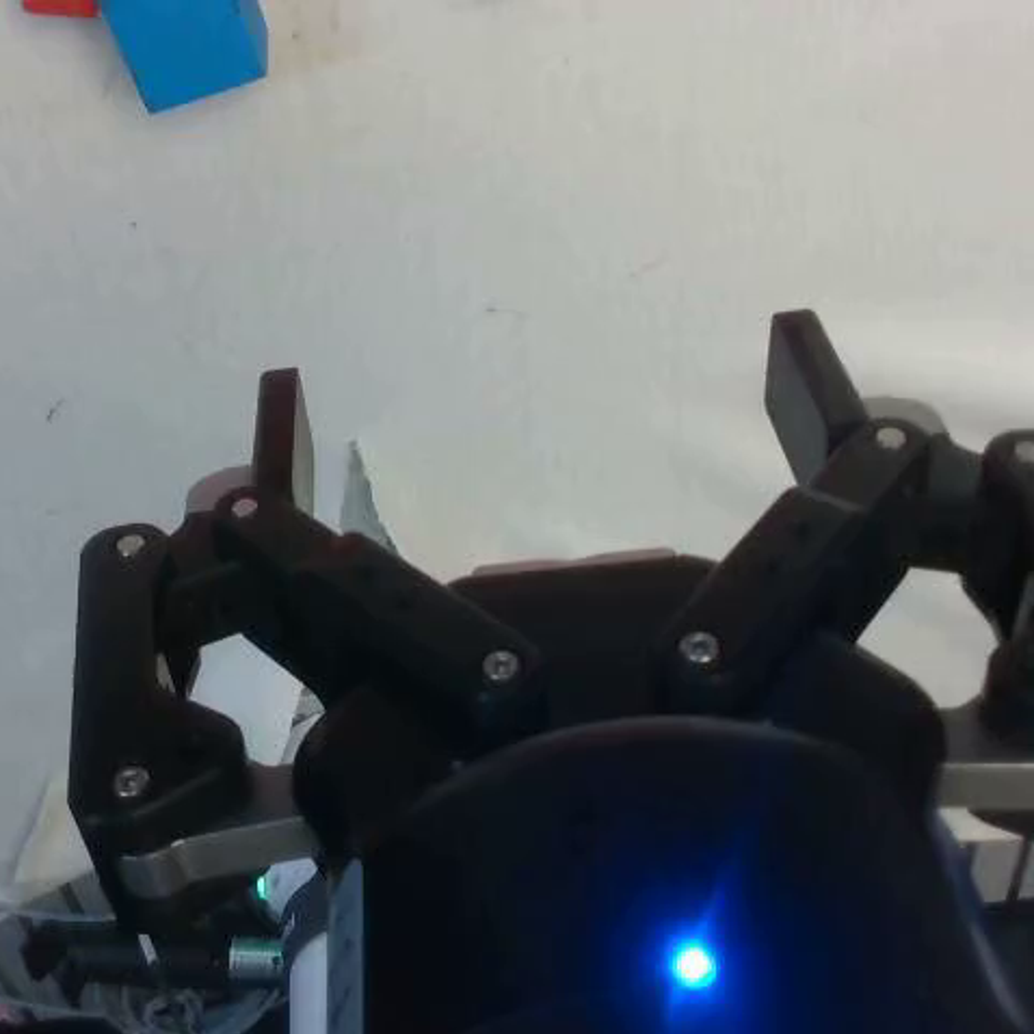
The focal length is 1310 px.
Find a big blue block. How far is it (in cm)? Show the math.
Position in the image: (187, 48)
Opposite edges: (124, 56), (267, 56)
Size in the image = 267 - 124 = 143 px
Real size ~ 5.5 cm
Depth = focal length * real size / size in the image = 1310 * 5.5 / 143 = 50.4 cm
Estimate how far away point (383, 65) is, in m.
0.565
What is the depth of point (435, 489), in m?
0.715
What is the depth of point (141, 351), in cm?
65.5
